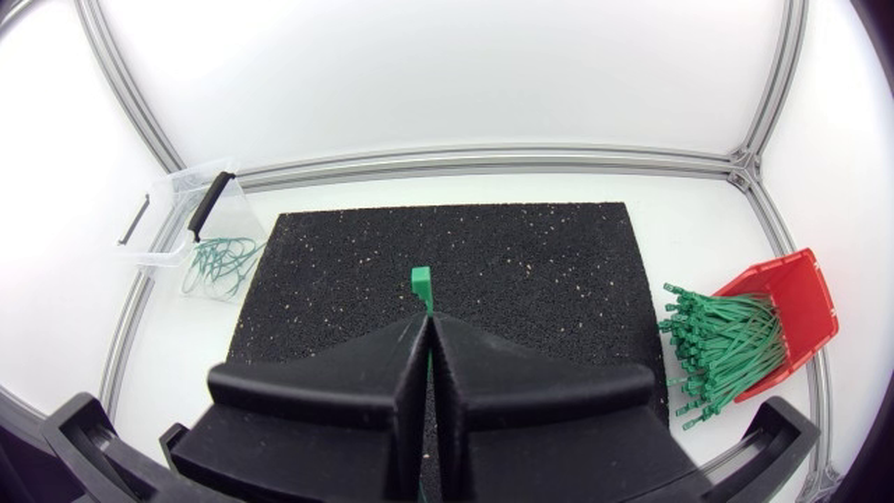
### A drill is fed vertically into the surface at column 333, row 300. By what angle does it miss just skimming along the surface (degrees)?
90

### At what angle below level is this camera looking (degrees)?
55

